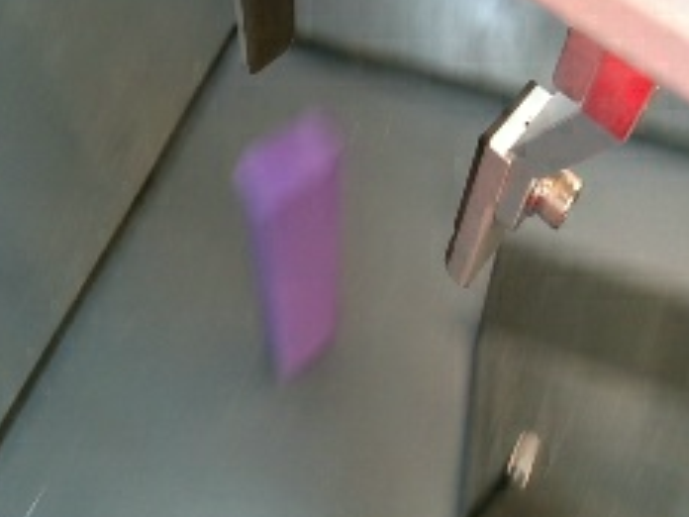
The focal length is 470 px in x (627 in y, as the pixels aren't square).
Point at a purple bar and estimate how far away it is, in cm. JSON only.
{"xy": [286, 182], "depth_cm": 16.0}
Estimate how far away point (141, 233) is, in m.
0.28
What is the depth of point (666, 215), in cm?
28.6
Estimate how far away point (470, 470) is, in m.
0.21
